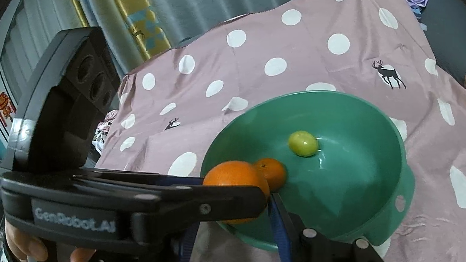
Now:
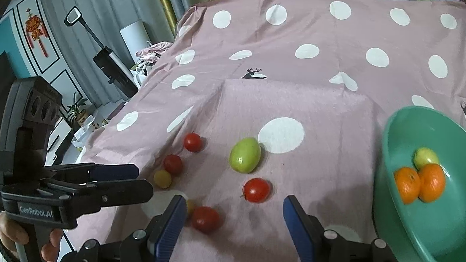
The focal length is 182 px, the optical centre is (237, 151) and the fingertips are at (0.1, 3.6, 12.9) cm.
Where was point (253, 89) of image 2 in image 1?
[166, 138]
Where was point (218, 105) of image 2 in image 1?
[145, 158]
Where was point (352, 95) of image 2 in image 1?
[231, 116]
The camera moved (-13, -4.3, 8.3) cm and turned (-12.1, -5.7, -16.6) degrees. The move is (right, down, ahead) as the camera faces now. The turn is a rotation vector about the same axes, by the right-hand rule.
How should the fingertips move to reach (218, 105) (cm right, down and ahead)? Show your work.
Same point in image 1: (145, 158)
Lens distortion: too large to triangulate
Depth ≈ 32.7 cm
Right of the camera ≈ -3.4 cm
Down from the camera ≈ -8.5 cm
Offset = (right, down, depth) - fingertips = (-3.4, -8.5, 32.7) - (0.1, 3.6, 12.9) = (-3.5, -12.1, 19.8) cm
Between the fingers? no
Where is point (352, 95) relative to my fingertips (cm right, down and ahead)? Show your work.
Same point in image 1: (231, 116)
Lens distortion: too large to triangulate
Depth ≈ 23.7 cm
Right of the camera ≈ 18.3 cm
Down from the camera ≈ -8.9 cm
Offset = (right, down, depth) - fingertips = (18.3, -8.9, 23.7) - (0.1, 3.6, 12.9) = (18.2, -12.5, 10.8) cm
Between the fingers? no
